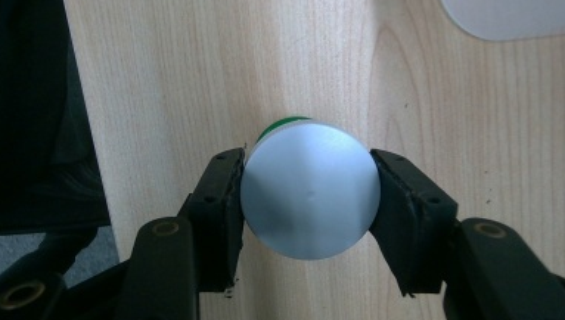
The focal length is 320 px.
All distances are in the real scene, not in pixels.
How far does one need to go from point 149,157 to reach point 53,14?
133 mm

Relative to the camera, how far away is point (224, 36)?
13.5 cm

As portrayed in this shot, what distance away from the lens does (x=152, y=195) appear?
0.147 meters

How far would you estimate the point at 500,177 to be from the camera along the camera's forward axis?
149 mm

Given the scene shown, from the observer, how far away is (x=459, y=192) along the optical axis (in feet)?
0.491

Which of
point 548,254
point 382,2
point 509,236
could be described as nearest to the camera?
point 509,236

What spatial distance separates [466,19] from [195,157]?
132 mm

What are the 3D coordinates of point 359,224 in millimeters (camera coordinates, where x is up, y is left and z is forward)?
(-18, -21, 90)

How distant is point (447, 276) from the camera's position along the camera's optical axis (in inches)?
2.88

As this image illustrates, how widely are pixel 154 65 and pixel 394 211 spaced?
0.114 metres

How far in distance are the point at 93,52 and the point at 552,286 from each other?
16.5 cm

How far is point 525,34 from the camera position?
0.137m

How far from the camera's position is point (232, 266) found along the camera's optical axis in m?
0.080

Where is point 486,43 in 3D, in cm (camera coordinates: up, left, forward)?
(5.1, -8.8, 13.8)

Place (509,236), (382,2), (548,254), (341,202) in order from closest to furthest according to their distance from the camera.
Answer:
(509,236) → (341,202) → (382,2) → (548,254)

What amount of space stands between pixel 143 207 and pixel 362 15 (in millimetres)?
129

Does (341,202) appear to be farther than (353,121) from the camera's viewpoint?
No

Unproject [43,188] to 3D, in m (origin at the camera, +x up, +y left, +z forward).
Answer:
(-0.024, 0.201, 0.265)

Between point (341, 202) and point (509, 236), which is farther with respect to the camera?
point (341, 202)

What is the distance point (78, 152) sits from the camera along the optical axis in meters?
0.242

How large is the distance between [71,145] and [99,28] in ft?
0.456

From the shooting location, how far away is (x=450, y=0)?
0.134 m

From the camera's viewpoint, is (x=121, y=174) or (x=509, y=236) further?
(x=121, y=174)
